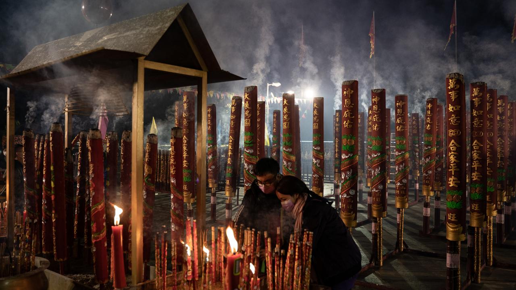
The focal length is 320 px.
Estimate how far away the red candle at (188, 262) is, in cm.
186.4
